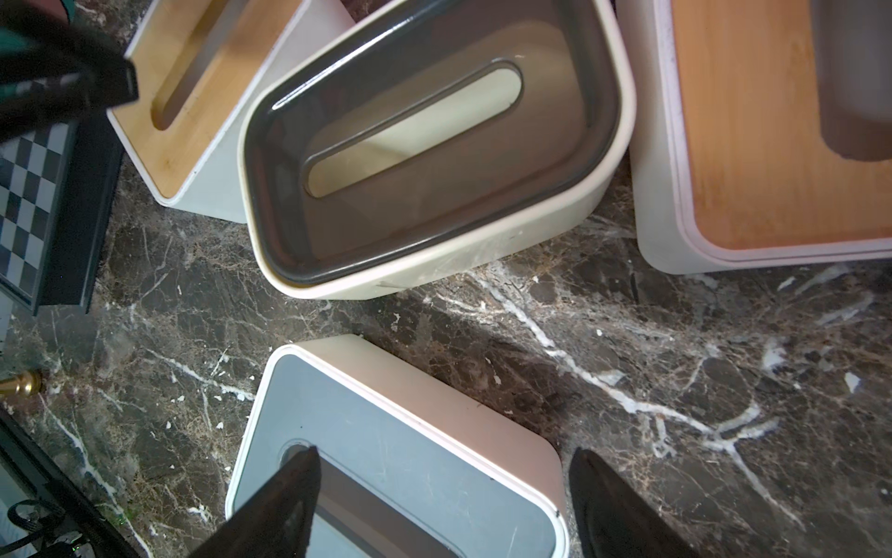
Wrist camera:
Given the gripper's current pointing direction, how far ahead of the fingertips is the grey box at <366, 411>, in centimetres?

5.7 centimeters

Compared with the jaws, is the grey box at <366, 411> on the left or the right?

left

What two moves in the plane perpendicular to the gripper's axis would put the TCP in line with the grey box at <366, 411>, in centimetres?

left 4.1 centimeters; down 4.0 centimeters

